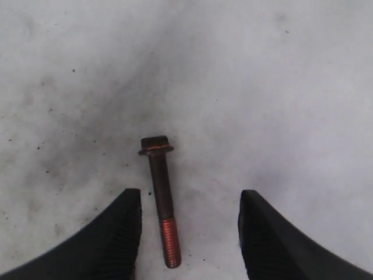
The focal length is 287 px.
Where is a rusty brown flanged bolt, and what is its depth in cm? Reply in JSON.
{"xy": [160, 195], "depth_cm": 16.0}
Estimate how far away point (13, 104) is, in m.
0.16
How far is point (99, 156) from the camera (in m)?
0.17
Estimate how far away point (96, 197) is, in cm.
16.2
